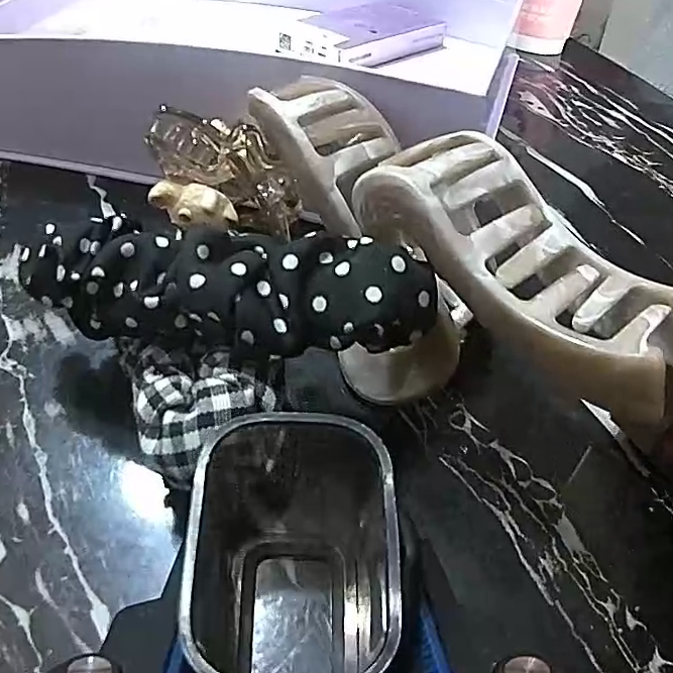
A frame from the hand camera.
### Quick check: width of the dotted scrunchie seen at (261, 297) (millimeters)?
I'd put it at 24 millimeters.

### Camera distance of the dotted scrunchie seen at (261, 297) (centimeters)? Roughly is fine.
I'd estimate 12 centimeters.

